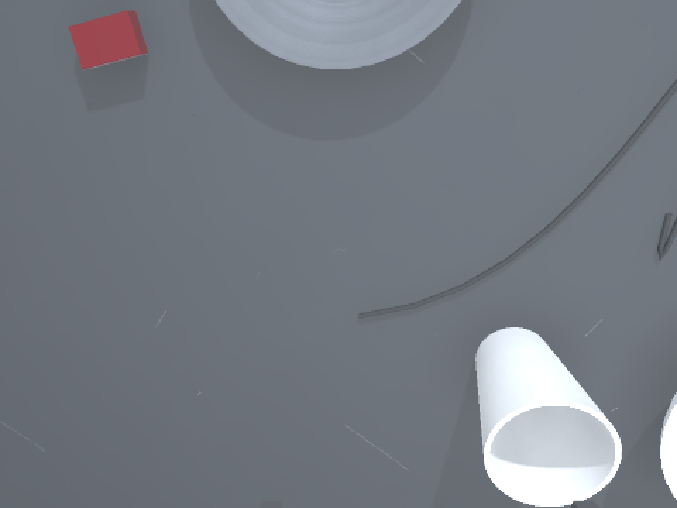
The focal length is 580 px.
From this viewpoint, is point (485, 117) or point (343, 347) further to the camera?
point (343, 347)

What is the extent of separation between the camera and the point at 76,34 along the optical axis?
0.349m

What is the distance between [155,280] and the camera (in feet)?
1.386

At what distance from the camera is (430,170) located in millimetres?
381

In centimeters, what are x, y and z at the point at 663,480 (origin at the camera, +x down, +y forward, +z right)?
(17.1, 45.6, 24.4)

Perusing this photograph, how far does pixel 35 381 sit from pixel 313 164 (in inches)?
11.65

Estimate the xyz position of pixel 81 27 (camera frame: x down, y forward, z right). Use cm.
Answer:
(-13.9, 34.7, -15.8)

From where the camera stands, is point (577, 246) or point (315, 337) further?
point (315, 337)

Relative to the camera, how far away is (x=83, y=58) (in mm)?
354

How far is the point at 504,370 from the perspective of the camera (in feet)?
1.203

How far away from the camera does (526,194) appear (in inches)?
15.08

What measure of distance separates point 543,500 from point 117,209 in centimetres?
33.1

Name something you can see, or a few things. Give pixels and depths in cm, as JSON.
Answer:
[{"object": "block", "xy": [107, 40], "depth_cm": 34.9}, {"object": "cup", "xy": [540, 438], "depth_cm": 38.6}]

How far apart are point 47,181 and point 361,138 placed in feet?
0.734

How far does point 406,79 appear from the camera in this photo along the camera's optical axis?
36.2cm

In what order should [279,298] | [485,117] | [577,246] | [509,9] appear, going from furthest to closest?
[279,298] > [577,246] > [485,117] > [509,9]

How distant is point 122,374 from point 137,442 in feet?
0.218

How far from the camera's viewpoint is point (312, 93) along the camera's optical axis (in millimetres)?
368
